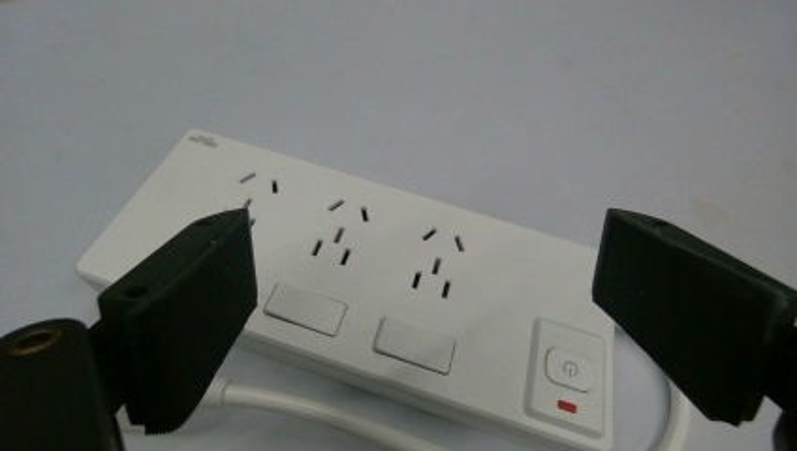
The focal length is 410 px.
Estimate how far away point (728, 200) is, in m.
0.243
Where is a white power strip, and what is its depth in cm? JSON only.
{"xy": [376, 282], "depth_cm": 16.7}
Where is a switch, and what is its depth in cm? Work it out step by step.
Pixel: (566, 369)
Edge pixels: (545, 361), (593, 379)
Apparent size = sqrt((593 - 545)^2 + (379 - 361)^2) = 51 px
True size ≈ 1.8 cm
Distance = focal length * true size / apparent size = 410 * 1.8 / 51 = 14.5 cm
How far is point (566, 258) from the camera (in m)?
0.181
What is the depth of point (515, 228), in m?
0.187
